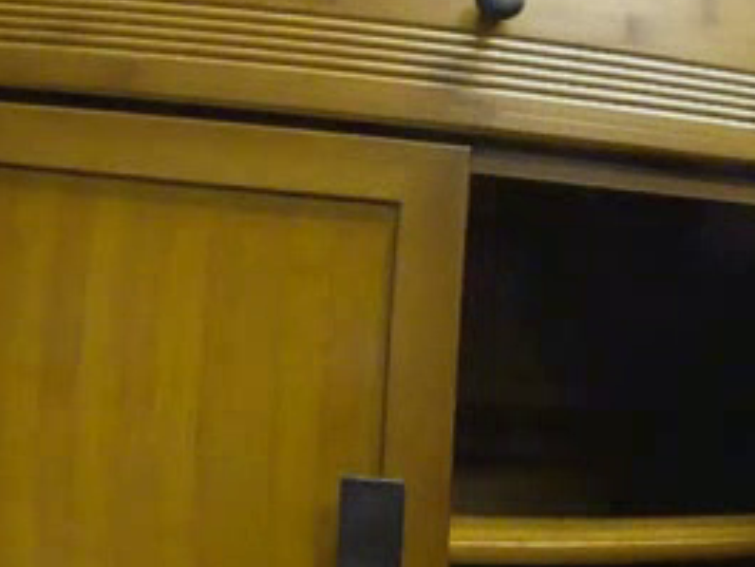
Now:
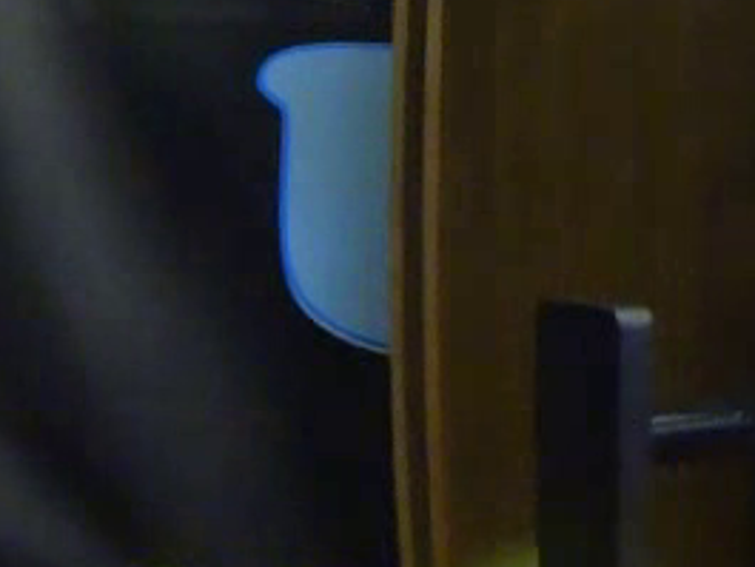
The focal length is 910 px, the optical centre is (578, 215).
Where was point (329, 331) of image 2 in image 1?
out of view
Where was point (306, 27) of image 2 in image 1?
out of view
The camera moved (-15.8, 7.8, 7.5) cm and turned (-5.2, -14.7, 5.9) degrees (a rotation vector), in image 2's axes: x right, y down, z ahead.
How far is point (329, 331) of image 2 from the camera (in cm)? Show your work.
In image 1: out of view, so can't triangulate
Estimated depth ≈ 77.8 cm
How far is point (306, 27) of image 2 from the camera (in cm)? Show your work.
In image 1: out of view, so can't triangulate
Estimated depth ≈ 78.6 cm
